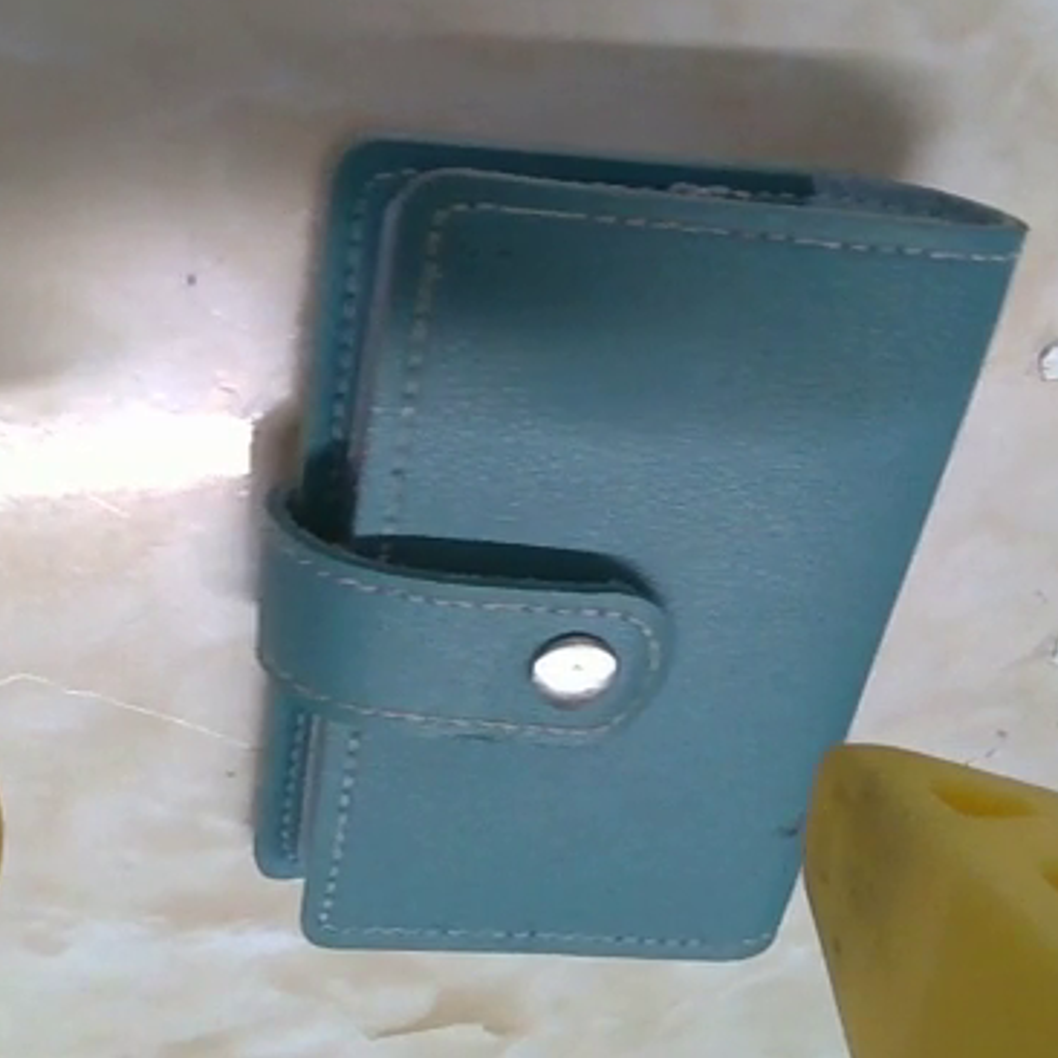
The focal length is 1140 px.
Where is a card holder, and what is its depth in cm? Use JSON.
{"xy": [634, 411], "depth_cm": 11.9}
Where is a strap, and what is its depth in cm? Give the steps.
Location: (377, 643)
Endpoints: (262, 595), (661, 680)
Size in pixels = sqrt((661 - 262)**2 + (680 - 595)**2) = 408 px
Actual size ~ 4.7 cm
Distance from the camera = focal length * actual size / size in pixels = 1140 * 4.7 / 408 = 13.1 cm
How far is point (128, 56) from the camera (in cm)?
11.3
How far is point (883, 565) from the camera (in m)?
0.132
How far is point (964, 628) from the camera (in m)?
0.174
